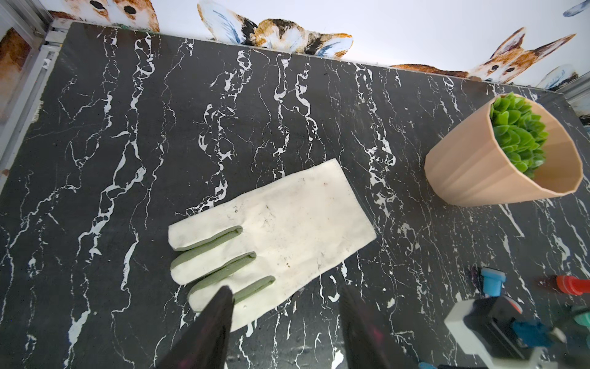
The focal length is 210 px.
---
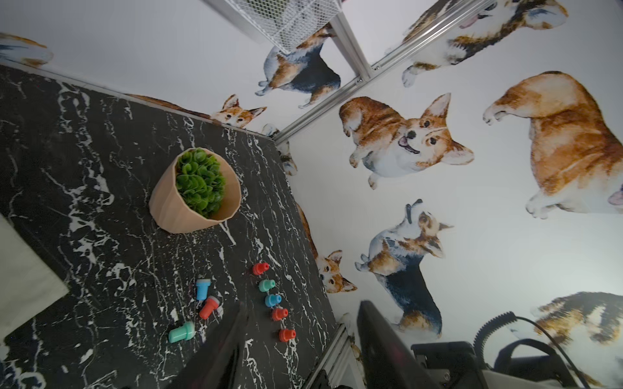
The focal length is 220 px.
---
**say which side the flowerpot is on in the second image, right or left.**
Left

